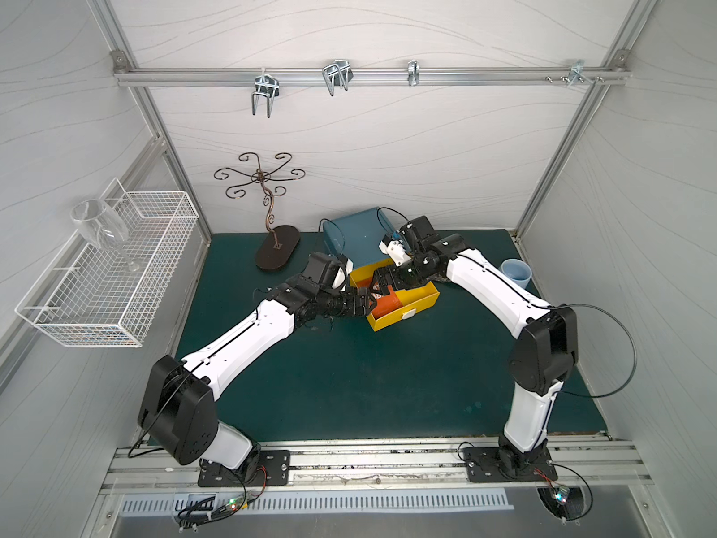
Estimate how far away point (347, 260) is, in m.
0.782
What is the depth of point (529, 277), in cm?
100.7
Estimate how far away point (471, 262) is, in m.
0.600
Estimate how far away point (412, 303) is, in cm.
79.2
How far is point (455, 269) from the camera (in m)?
0.611
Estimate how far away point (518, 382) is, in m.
0.543
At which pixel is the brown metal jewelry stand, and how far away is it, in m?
(279, 243), 1.170 m
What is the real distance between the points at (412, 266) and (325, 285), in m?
0.215
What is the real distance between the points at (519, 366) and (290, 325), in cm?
38.1
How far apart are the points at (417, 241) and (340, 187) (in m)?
0.515
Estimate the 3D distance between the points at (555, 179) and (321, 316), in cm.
89.9
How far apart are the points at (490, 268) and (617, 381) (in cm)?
57.5
